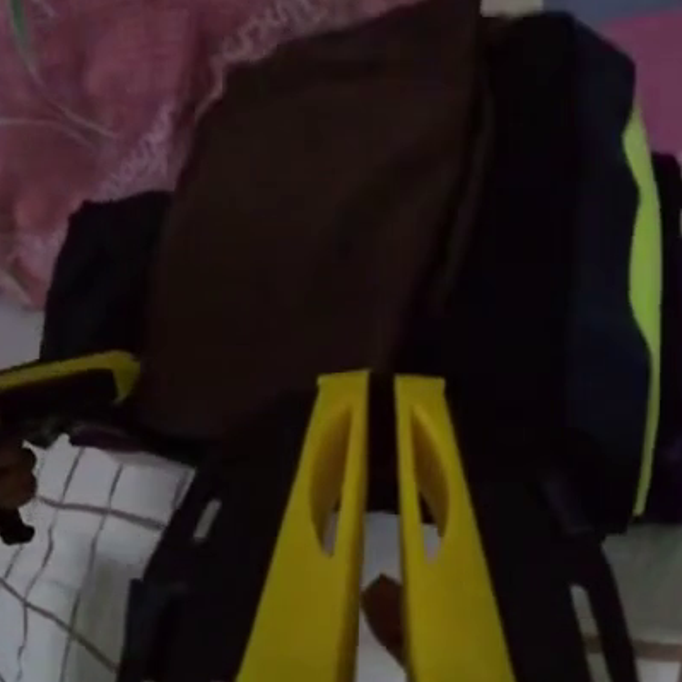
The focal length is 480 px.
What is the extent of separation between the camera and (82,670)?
748mm

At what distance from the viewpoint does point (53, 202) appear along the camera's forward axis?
1.116 metres

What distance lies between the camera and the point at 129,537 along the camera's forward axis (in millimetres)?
848

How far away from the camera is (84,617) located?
82.5 centimetres

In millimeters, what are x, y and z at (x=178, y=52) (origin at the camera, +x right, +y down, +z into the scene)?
(-297, -533, 790)

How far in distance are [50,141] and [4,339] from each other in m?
1.016

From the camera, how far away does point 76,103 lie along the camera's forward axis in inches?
34.01

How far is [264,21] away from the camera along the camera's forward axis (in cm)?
82.6

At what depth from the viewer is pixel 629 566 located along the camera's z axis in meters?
0.404

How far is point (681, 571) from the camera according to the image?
14.56 inches

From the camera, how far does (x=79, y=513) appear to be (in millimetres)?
1030

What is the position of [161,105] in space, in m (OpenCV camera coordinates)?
(-0.347, -0.465, 0.866)

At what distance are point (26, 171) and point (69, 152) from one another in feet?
0.515

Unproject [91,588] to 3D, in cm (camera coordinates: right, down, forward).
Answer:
(-54.8, 49.4, 85.5)
